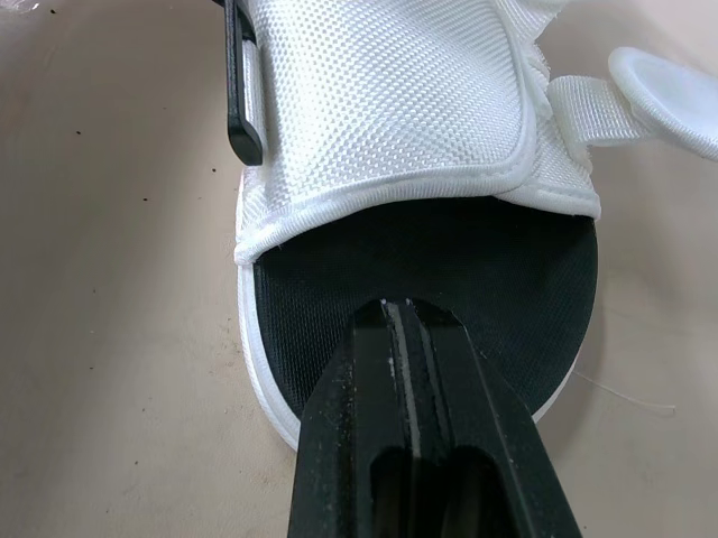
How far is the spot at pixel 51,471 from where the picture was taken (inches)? The spot at pixel 51,471 sits about 3.4 in away.
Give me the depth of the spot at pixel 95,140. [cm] Depth: 13.1 cm.
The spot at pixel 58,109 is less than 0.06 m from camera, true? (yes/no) no
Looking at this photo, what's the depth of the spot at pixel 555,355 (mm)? It's about 117 mm away.
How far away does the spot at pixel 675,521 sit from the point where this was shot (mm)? Approximately 105 mm.
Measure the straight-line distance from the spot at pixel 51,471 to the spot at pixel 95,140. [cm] Around 9.2 cm.
